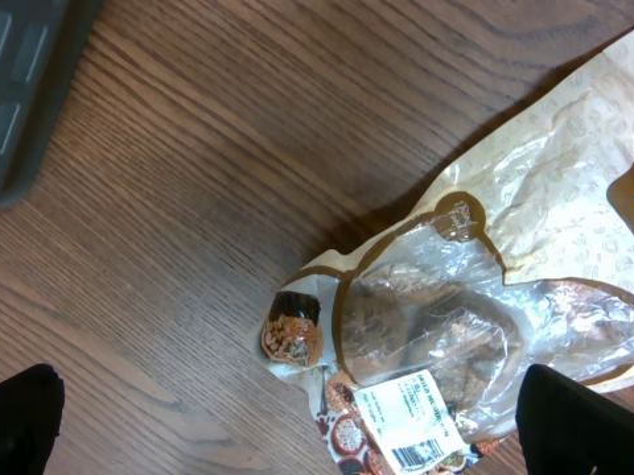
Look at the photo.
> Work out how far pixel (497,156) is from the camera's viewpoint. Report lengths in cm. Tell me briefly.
The range from the camera to pixel (497,156) is 19.2 centimeters.
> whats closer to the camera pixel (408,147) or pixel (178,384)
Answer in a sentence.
Between pixel (408,147) and pixel (178,384), the one closer to the camera is pixel (408,147).
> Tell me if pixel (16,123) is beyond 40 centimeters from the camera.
No
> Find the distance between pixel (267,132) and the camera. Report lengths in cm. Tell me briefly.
The camera's distance to pixel (267,132) comes out to 22.0 centimeters.
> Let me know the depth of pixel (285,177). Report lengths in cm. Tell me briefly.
The range from the camera to pixel (285,177) is 22.4 centimeters.
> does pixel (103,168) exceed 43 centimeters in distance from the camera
No
